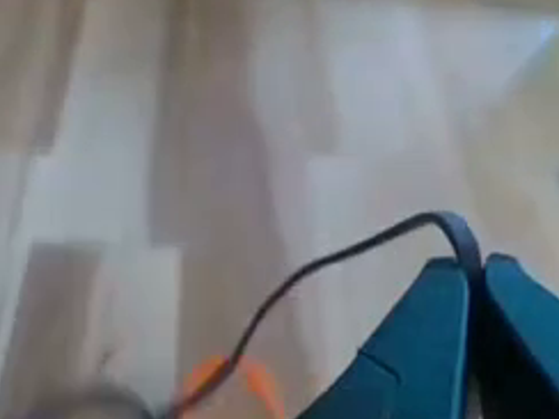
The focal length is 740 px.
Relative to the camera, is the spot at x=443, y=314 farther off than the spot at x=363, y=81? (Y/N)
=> N
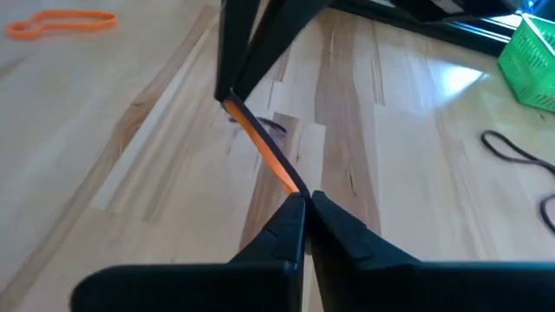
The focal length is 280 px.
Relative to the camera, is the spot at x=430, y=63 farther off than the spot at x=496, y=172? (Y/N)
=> Y
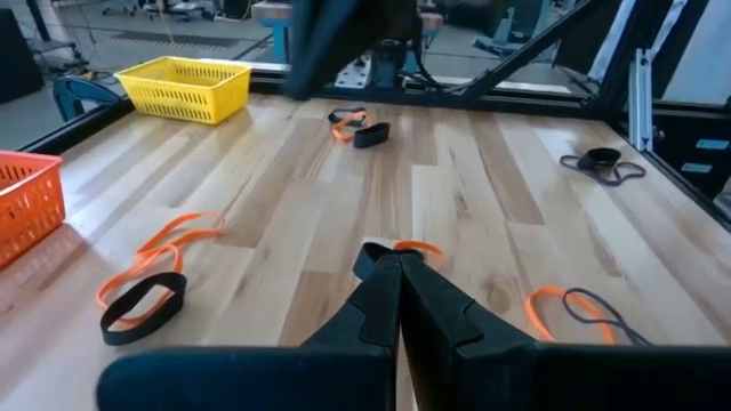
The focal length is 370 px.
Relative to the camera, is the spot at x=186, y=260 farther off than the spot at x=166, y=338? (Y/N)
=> Y
